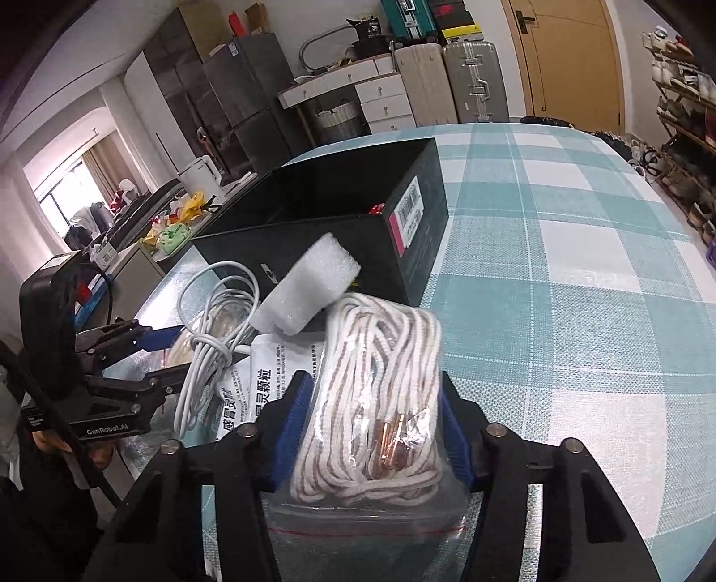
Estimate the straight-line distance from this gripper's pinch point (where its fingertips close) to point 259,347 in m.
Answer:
0.07

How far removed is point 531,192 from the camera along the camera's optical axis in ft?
0.72

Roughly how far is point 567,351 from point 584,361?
0.039 ft

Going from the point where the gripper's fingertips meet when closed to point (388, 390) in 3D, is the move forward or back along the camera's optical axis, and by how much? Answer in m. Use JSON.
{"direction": "back", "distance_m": 0.030}

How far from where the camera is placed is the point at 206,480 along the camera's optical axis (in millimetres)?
58

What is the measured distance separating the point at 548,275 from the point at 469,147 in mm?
281

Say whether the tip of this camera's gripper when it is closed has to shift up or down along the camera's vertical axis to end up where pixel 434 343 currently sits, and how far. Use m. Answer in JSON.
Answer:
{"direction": "up", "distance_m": 0.023}

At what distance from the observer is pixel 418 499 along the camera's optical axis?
7.3 cm

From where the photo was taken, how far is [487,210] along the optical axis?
0.22 metres

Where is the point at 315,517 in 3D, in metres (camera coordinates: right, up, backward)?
(-0.018, -0.067, -0.069)

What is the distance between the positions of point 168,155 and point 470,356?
12.344ft

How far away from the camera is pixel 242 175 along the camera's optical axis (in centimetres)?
248.8

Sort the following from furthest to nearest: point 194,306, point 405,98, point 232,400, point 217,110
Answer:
point 217,110 → point 405,98 → point 194,306 → point 232,400

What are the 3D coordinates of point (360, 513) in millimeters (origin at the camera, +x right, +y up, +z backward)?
(-3, -65, -71)

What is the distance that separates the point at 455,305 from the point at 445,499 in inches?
4.47

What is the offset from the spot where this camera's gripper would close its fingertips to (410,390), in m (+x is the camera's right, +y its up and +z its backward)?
(0.013, 0.007, 0.030)

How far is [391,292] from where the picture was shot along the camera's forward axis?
14.7cm

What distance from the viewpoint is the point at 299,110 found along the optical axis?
5.789 feet

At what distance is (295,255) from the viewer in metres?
0.15

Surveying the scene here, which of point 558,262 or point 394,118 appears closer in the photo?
point 558,262

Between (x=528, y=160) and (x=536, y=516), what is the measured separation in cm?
36.1

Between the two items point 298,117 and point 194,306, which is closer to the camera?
point 194,306

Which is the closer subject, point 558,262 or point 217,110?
point 558,262

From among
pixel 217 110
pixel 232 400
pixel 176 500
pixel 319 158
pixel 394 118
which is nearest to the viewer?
pixel 176 500

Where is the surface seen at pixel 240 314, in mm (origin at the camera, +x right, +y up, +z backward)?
(-99, -3, -193)

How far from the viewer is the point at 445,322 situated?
6.13 inches

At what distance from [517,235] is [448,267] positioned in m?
0.07
